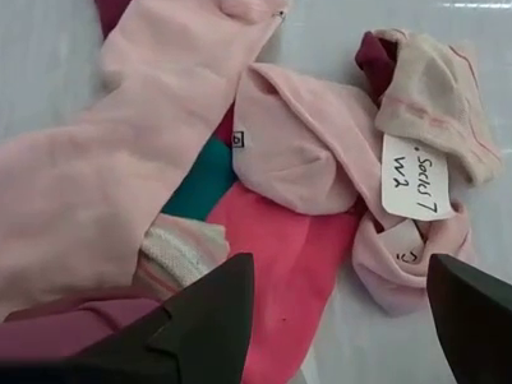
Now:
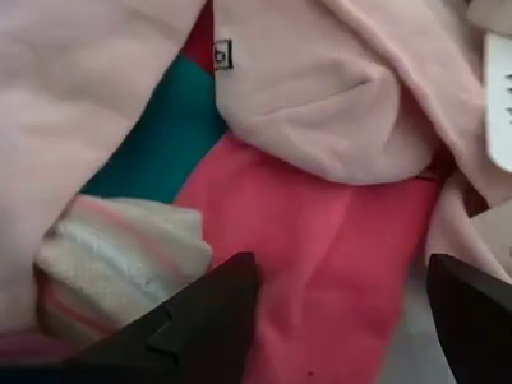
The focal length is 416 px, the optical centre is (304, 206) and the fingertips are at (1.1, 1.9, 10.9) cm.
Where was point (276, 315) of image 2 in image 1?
[265, 287]
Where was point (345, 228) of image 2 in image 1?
[306, 239]
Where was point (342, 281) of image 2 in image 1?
[304, 269]
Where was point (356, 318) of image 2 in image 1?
[309, 289]
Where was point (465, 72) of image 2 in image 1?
[371, 155]
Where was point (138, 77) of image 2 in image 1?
[190, 148]
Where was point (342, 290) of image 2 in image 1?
[303, 274]
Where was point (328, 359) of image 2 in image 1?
[293, 311]
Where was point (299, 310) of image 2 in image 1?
[278, 285]
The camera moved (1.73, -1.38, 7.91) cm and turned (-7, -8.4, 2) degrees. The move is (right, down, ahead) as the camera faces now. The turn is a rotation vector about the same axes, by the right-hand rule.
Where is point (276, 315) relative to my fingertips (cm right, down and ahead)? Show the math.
Same point in image 1: (265, 287)
Lens distortion: small
Corrected for the turn = (265, 287) rotated by (7, 8.4, -2) degrees = (328, 235)
Disparity in y = 235 − 315 = -80 px
Pixels from centre = 235 − 206 = 29 px
Depth = (focal length × move down − pixels from centre × move ahead) / disparity = (416 × (-1.38) − 29 × 7.91) / (-80) = (-574.08 − 229.39) / (-80) = -803.47 / (-80) = 10.0 cm
Right of the camera = (x − centre x) × depth / focal length = (276 − 304) × 10.0 / 416 = -0.7 cm
Down from the camera = (y − centre y) × depth / focal length = (315 − 206) × 10.0 / 416 = 2.6 cm
Offset = (right, down, depth) − fingertips = (-0.7, 2.6, 10.0) − (1.1, 1.9, 10.9) = (-1.8, 0.7, -0.9) cm
Between the fingers? yes
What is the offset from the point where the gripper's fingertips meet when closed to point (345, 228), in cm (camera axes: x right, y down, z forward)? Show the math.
Same point in image 1: (306, 239)
Lens distortion: small
Corrected for the turn = (306, 239) rotated by (7, 8.4, -2) degrees = (368, 187)
Disparity in y = 187 − 228 = -41 px
Pixels from centre = 187 − 206 = -19 px
Depth = (focal length × move down − pixels from centre × move ahead) / disparity = (416 × (-1.38) − (-19) × 7.91) / (-41) = (-574.08 − (-150.29)) / (-41) = -423.79 / (-41) = 10.3 cm
Right of the camera = (x − centre x) × depth / focal length = (345 − 304) × 10.3 / 416 = 1.0 cm
Down from the camera = (y − centre y) × depth / focal length = (228 − 206) × 10.3 / 416 = 0.5 cm
Offset = (right, down, depth) − fingertips = (1.0, 0.5, 10.3) − (1.1, 1.9, 10.9) = (-0.1, -1.4, -0.6) cm
Between the fingers? maybe
